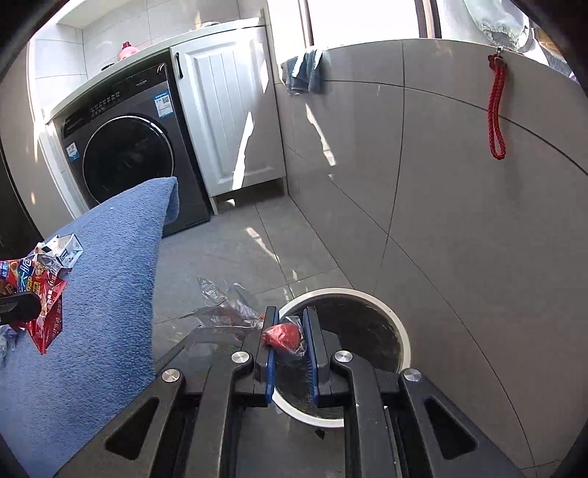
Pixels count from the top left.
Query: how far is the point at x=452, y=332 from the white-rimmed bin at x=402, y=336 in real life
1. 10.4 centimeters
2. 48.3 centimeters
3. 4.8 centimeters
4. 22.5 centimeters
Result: 1
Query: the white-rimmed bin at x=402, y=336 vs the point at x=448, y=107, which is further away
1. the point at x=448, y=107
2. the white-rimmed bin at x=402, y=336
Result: 2
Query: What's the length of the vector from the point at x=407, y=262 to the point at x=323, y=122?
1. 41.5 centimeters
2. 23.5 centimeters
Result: 1
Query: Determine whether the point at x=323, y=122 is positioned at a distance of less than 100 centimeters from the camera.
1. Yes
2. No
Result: 1
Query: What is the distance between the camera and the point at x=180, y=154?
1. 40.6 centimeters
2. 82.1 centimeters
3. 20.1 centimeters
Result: 2
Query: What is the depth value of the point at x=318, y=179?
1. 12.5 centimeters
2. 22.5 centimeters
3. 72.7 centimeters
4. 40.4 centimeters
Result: 3
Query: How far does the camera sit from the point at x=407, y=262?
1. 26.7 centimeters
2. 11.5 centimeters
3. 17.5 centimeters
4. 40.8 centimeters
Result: 4
